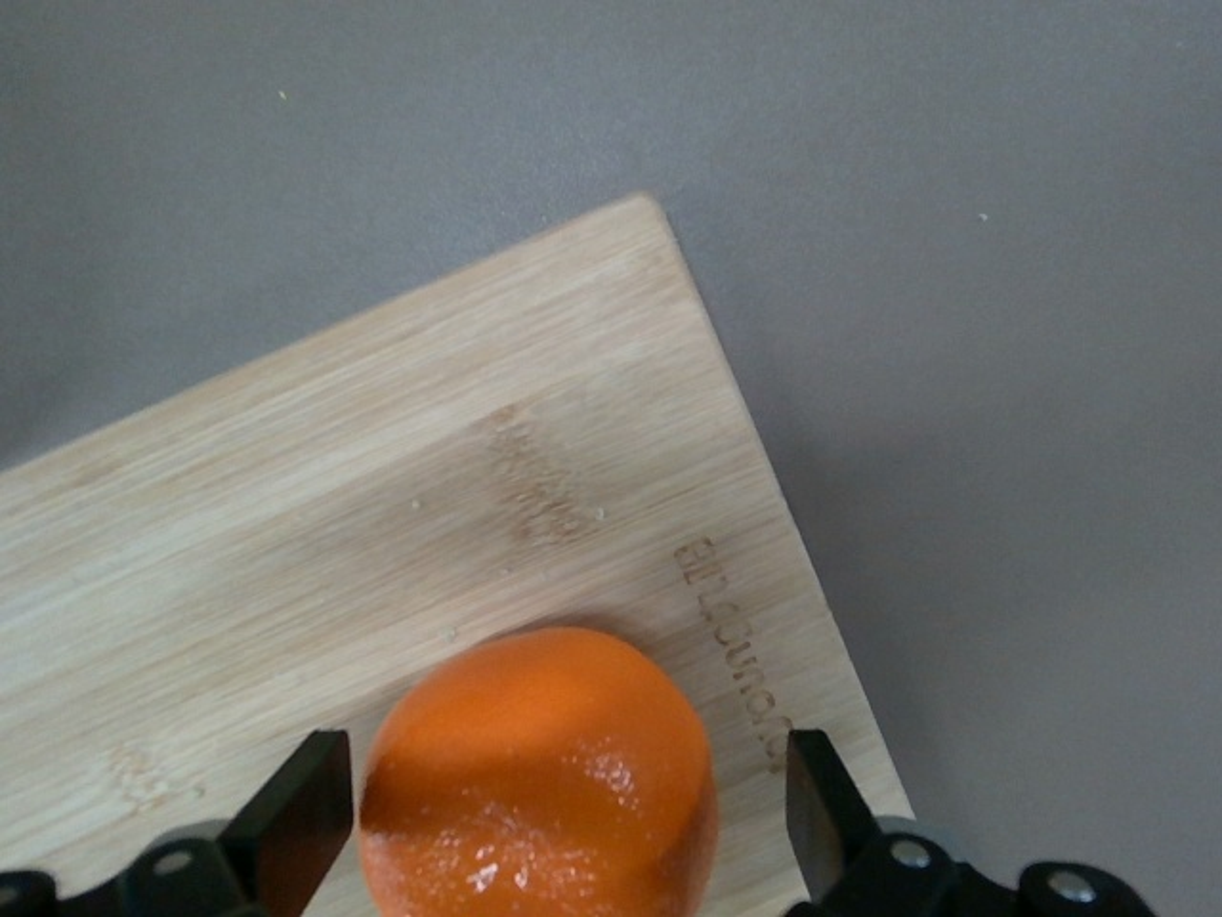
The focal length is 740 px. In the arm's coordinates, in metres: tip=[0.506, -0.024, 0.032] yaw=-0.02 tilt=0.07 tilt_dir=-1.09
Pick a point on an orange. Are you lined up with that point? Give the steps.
Orange: at (541, 772)
Spot straight below the gripper: (570, 746)
Error right in the picture ≈ -0.004 m
Error up in the picture ≈ 0.008 m, after correcting for the viewing angle (in raw pixels, the point is below the landing spot)
Picture right, in the arm's axes = (cos(yaw), sin(yaw)) = (cos(-0.02), sin(-0.02)) = (1.000, -0.020)
Picture up, in the arm's axes = (-sin(yaw), cos(yaw)) = (0.020, 1.000)
Move = error right · picture right + error up · picture up = -0.004 · (1.000, -0.020) + 0.008 · (0.020, 1.000) = (-0.004, 0.008) m
New position = tip + move = (0.506, -0.024) + (-0.004, 0.008) = (0.502, -0.016) m
Distance to move = √((-0.004)² + 0.008²) = 0.009 m
Lined up (within 0.02 m)? 0.009 < 0.02, so yes
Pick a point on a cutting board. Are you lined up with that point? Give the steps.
Cutting board: at (516, 447)
Spot straight below the gripper: (570, 746)
Error right in the picture ≈ -0.011 m
Error up in the picture ≈ 0.064 m
Picture right, in the arm's axes = (cos(yaw), sin(yaw)) = (cos(-0.02), sin(-0.02)) = (1.000, -0.020)
Picture up, in the arm's axes = (-sin(yaw), cos(yaw)) = (0.020, 1.000)
Move = error right · picture right + error up · picture up = -0.011 · (1.000, -0.020) + 0.064 · (0.020, 1.000) = (-0.010, 0.064) m
New position = tip + move = (0.506, -0.024) + (-0.010, 0.064) = (0.496, 0.040) m
Distance to move = √((-0.010)² + 0.064²) = 0.065 m
Lined up (within 0.02 m)? 0.065 ≥ 0.02, so no
